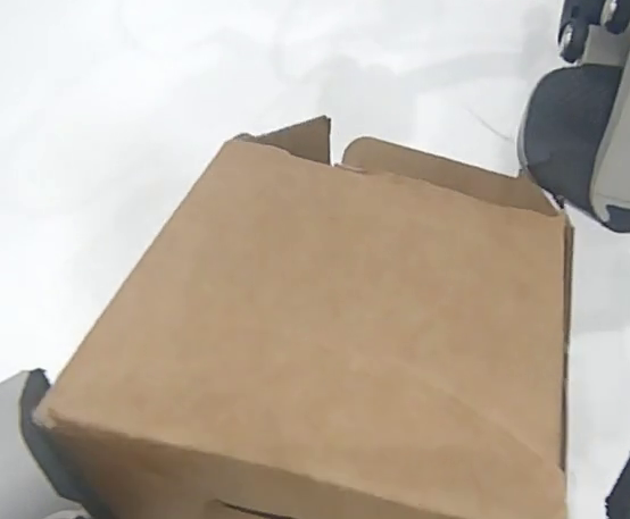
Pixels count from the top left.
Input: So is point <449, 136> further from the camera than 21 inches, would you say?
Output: nope
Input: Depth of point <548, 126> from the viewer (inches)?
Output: 5.9 inches
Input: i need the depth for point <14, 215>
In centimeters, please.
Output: 23.4 centimeters
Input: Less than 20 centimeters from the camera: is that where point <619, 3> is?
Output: yep
